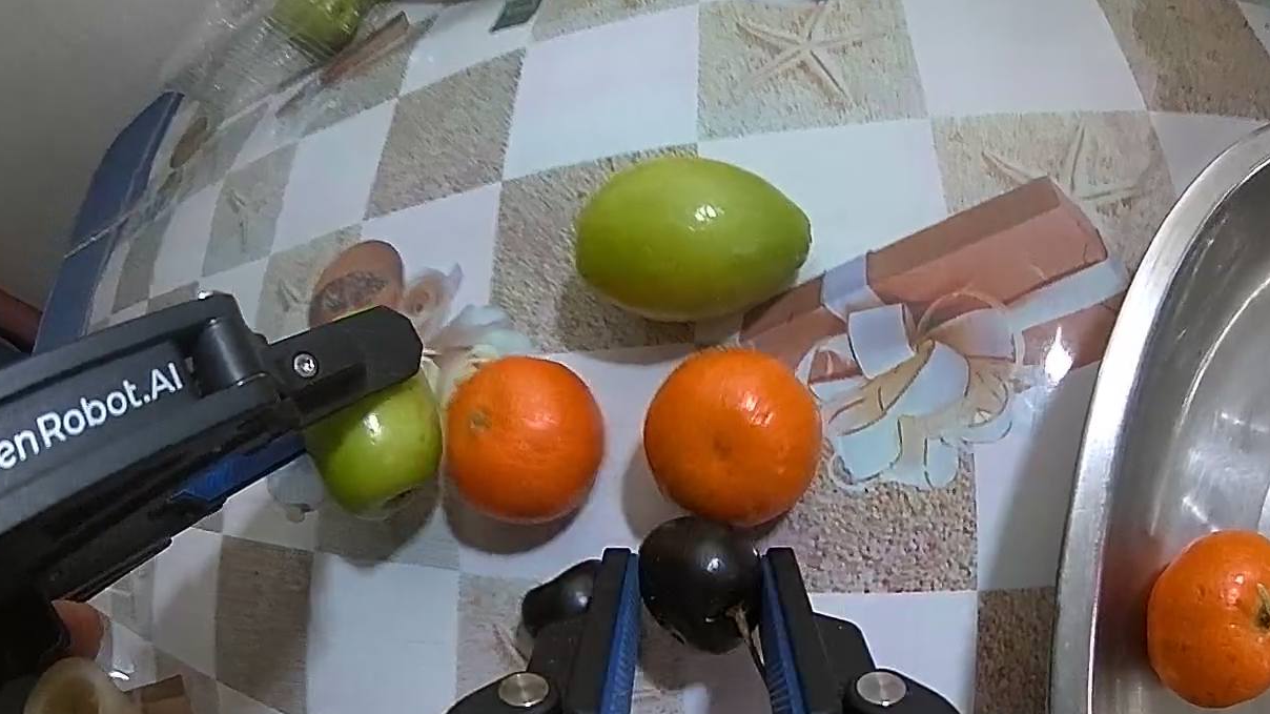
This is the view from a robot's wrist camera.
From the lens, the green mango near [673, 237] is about 14 centimeters away.
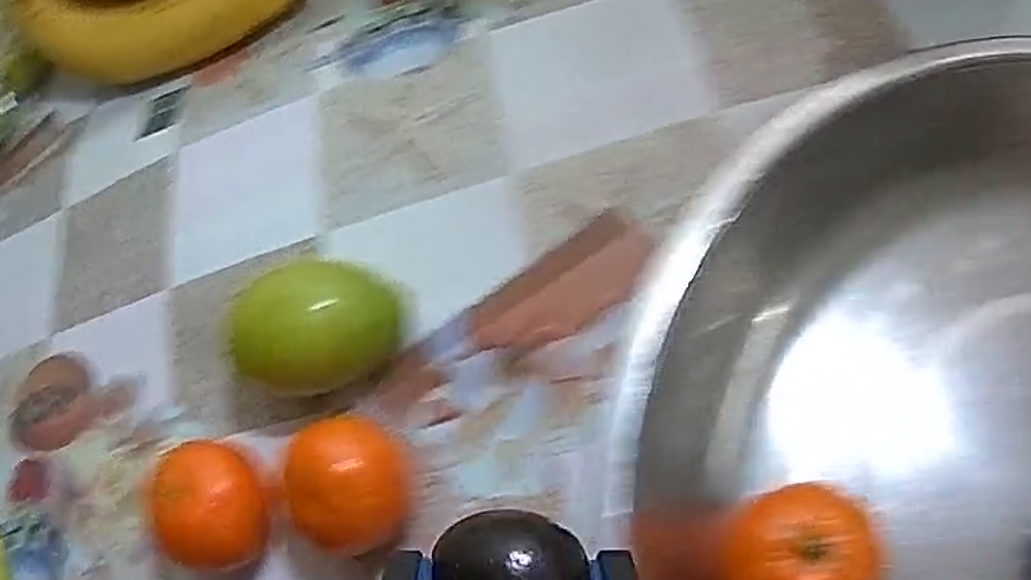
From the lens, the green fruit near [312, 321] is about 22 centimeters away.
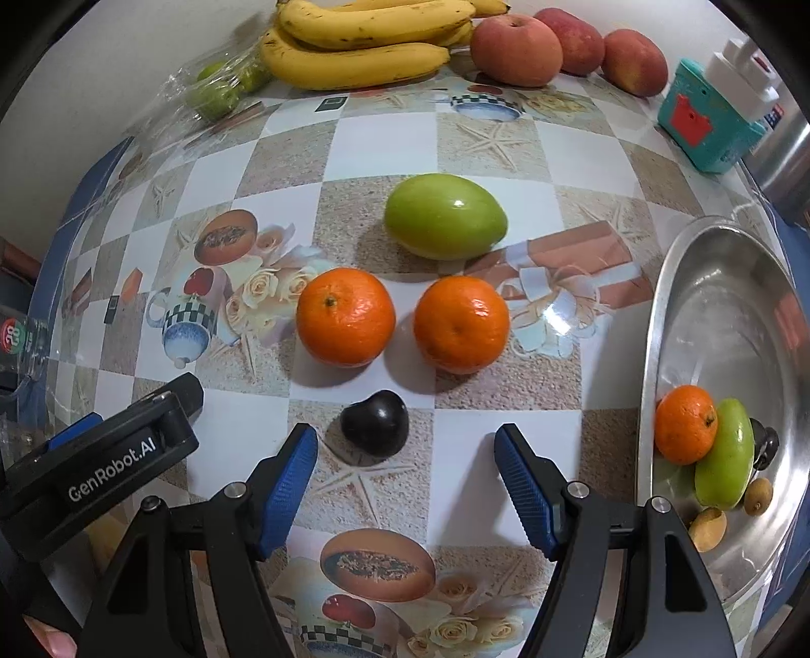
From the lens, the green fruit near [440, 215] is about 11 centimeters away.
